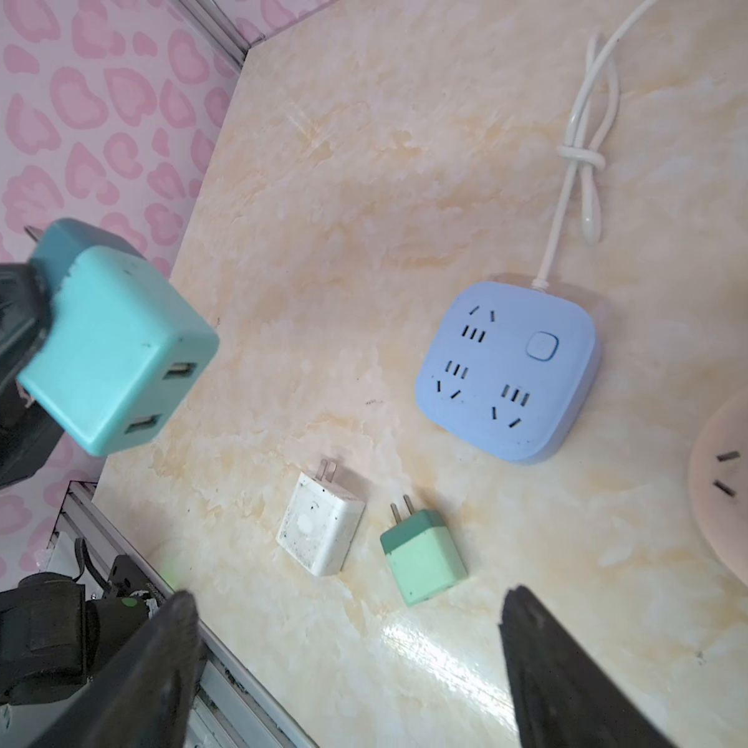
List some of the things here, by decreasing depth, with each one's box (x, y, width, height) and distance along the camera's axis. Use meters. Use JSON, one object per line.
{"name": "white usb charger", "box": [276, 460, 89, 117], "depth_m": 0.314}
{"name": "green usb charger", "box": [380, 495, 87, 111], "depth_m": 0.263}

